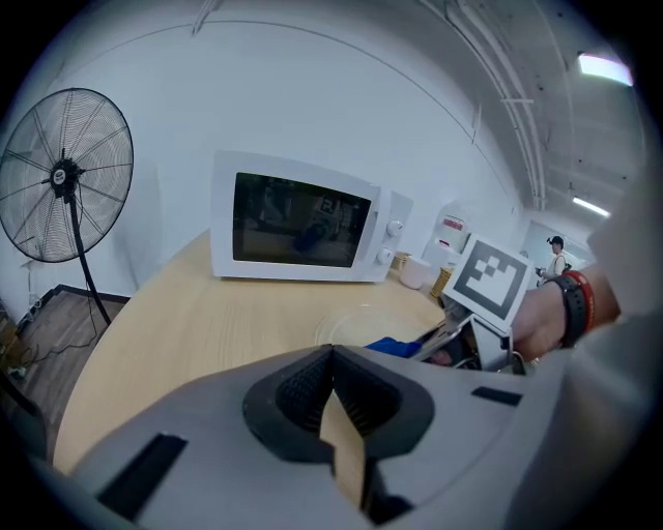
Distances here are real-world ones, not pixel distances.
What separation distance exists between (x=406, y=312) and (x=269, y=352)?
1.032 ft

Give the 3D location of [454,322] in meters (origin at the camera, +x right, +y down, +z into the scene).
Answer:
(0.118, 0.054, 0.124)

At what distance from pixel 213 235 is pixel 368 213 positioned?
0.316 metres

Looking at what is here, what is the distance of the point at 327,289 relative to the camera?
0.375 meters

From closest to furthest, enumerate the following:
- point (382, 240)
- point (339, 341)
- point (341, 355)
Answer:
point (341, 355) < point (339, 341) < point (382, 240)

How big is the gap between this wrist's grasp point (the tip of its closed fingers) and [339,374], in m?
0.026

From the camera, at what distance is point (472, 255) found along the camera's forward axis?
10.8cm

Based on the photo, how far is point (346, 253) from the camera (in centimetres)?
36.5

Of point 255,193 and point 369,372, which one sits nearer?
point 369,372

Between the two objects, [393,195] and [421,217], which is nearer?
[393,195]

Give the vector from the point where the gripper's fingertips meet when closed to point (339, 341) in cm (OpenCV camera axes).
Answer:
(0.3, 6.6, 12.7)

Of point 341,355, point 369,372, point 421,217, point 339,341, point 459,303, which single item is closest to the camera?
point 369,372

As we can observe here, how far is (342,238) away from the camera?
345mm

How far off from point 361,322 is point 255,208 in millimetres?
291

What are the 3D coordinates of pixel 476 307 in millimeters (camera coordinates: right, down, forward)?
(116, 34, 98)

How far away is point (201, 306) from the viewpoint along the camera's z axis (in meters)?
0.219

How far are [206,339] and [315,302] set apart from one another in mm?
203

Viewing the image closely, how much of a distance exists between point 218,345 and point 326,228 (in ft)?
0.920

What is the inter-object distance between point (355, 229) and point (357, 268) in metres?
0.102

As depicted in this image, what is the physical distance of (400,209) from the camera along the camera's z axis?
348mm

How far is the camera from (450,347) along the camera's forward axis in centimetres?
11.5

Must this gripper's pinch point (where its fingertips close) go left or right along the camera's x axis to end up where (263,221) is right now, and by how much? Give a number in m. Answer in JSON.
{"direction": "left", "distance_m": 0.136}

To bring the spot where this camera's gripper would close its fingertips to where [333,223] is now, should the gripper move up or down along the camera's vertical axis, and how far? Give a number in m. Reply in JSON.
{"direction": "up", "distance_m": 0.145}

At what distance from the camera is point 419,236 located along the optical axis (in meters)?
1.354

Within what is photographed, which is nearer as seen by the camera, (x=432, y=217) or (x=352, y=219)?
(x=352, y=219)

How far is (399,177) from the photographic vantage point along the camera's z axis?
3.394ft

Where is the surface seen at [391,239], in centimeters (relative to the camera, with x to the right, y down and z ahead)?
(15.0, -6.9, 38.2)
